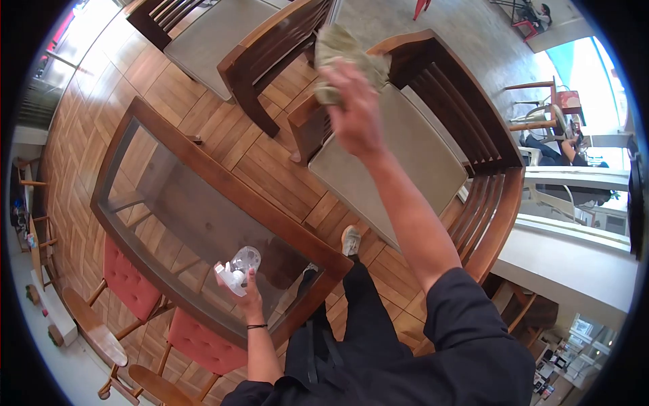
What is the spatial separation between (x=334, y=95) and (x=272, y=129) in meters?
0.854

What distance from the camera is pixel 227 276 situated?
399 mm

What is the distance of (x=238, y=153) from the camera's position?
3.499 ft

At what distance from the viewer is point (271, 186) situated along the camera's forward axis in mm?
1101

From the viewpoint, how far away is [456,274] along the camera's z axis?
0.839 feet

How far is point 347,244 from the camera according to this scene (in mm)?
1121

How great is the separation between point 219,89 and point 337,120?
22.05 inches

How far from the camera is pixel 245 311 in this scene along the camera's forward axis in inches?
17.00

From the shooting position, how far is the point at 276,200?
1.117 meters

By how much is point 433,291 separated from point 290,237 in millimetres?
421

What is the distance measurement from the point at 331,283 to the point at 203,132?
1060mm

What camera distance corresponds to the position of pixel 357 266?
102.7cm

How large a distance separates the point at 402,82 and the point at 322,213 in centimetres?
79.3

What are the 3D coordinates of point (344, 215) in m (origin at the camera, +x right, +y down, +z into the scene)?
(0.112, 0.048, 1.166)

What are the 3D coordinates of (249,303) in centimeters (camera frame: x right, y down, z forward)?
(-18.0, 22.8, 43.7)

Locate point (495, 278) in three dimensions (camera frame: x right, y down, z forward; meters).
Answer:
(1.327, 0.555, 1.147)

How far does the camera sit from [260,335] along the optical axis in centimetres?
40.4
